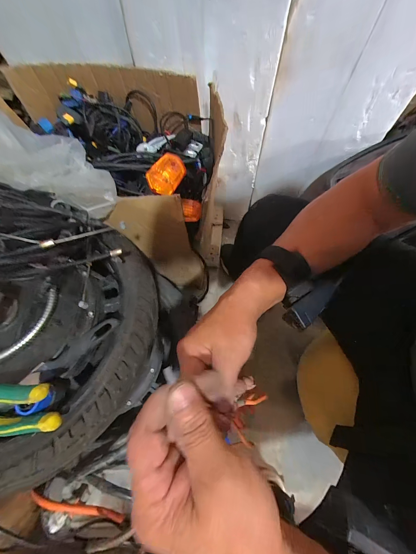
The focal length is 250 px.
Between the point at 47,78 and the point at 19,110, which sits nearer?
the point at 47,78

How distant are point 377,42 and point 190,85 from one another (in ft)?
1.109

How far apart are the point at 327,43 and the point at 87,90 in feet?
1.651

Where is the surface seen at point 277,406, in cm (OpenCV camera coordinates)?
(20.3, 38.0, 71.7)

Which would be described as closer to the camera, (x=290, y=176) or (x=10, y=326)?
(x=10, y=326)

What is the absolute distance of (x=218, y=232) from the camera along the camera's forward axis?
0.811 metres

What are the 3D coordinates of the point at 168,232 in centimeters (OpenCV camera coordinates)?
(-7.3, -8.2, 45.5)

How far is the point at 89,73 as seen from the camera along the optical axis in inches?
20.38

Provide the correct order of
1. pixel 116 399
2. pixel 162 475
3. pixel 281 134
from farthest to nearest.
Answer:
pixel 281 134 → pixel 116 399 → pixel 162 475

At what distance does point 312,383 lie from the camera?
51.4cm

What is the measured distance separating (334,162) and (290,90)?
243mm

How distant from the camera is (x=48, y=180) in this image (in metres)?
0.368

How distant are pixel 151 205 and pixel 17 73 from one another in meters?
0.460

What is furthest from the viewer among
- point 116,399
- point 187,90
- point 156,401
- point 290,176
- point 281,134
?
point 290,176

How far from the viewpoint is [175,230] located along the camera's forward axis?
0.452m

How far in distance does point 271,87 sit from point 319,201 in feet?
1.083

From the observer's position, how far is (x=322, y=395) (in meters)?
0.499

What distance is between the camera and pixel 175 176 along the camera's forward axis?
42.8 cm

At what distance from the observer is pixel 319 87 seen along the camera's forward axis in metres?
0.521

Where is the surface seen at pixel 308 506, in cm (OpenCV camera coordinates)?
(25.2, 57.4, 61.2)

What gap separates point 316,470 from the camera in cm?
64.7

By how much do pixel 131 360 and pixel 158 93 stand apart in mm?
544

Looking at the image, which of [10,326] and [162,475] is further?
[10,326]
